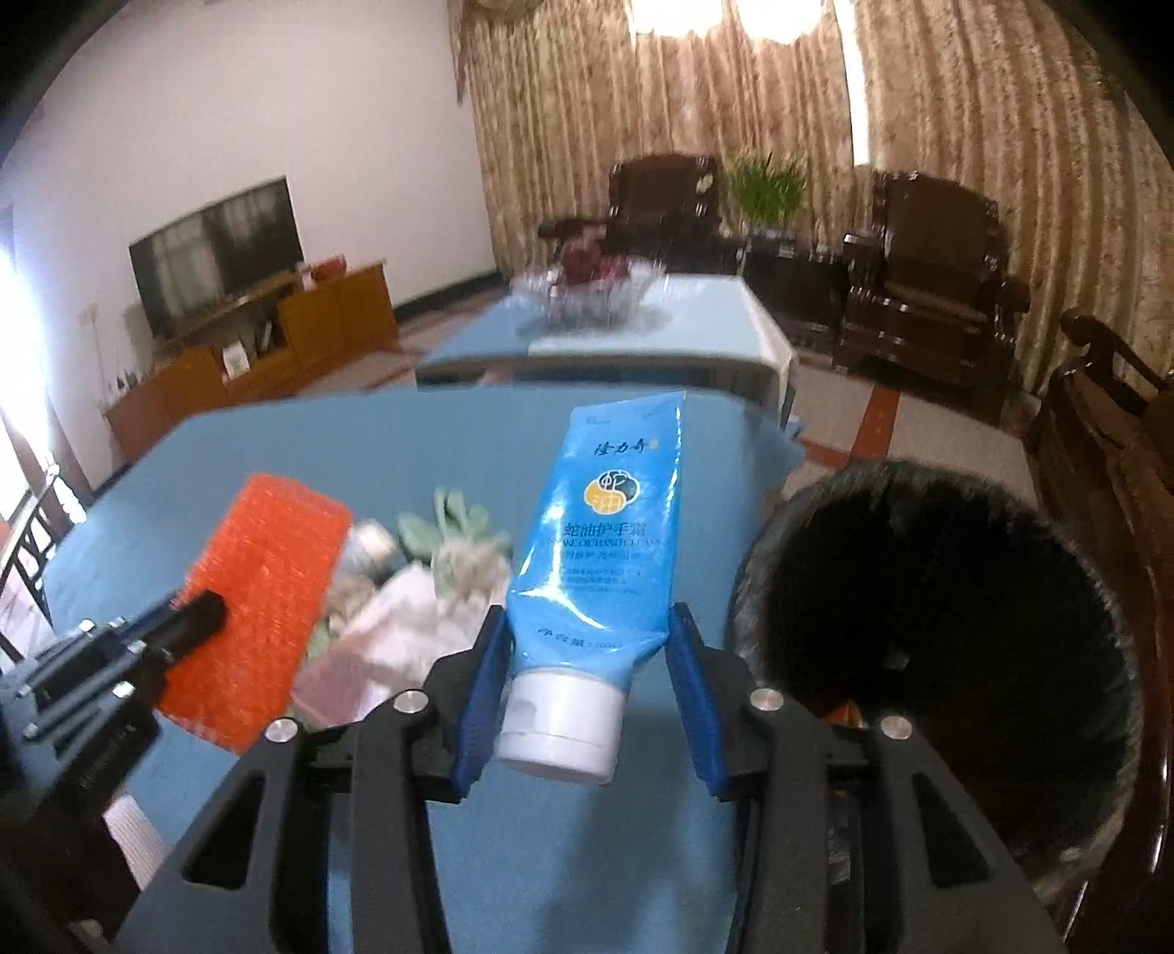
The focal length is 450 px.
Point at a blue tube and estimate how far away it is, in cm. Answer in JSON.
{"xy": [588, 594], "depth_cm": 11.7}
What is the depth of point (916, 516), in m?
0.294
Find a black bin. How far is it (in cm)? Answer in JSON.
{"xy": [902, 588], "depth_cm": 32.4}
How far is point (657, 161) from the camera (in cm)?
216.4
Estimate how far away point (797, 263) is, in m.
1.709
